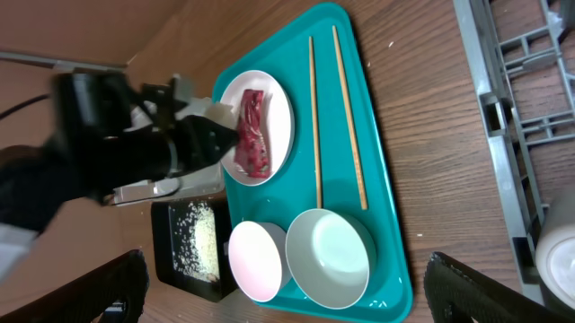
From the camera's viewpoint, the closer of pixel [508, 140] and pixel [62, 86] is pixel [508, 140].
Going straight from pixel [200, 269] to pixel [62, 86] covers 470 millimetres.
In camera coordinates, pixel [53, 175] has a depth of 256 millimetres.
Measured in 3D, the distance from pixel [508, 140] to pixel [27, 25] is 932 millimetres.
